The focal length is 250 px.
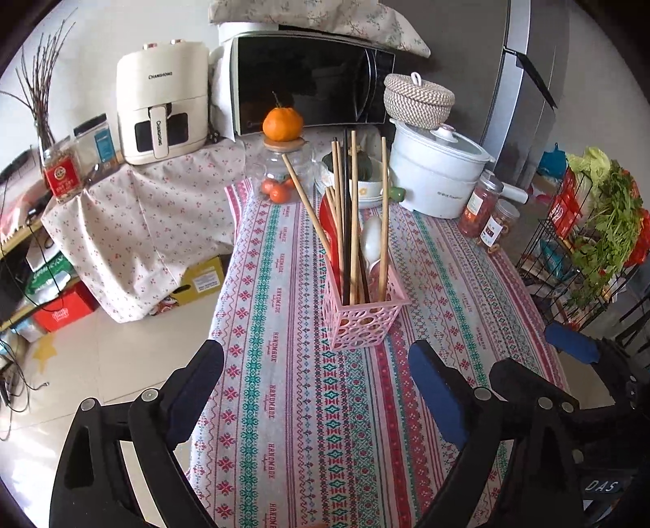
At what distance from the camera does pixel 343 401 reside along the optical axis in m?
0.262

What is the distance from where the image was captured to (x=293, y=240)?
437mm

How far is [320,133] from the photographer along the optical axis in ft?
2.086

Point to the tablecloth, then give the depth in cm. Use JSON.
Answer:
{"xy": [284, 406], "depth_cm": 25.4}

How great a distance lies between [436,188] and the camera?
0.461 metres

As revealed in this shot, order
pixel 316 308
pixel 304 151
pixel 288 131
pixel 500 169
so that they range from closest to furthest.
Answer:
pixel 316 308 < pixel 288 131 < pixel 304 151 < pixel 500 169

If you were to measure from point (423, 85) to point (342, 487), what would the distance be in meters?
0.761

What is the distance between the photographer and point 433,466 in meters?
0.200

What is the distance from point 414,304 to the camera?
36.5 cm

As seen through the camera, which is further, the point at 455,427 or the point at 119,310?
the point at 119,310

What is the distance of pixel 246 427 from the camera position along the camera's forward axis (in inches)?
9.05

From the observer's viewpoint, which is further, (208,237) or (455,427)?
(208,237)

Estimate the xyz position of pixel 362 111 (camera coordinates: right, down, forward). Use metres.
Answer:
(0.130, -0.467, 0.594)

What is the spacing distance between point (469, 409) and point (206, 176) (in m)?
0.656

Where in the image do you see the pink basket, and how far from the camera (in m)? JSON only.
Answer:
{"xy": [361, 321], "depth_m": 0.265}

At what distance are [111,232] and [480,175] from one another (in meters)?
0.879

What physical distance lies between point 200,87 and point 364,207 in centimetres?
48.6

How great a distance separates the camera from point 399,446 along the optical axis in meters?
0.223

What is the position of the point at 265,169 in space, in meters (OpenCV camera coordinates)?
(-0.102, -0.206, 0.453)
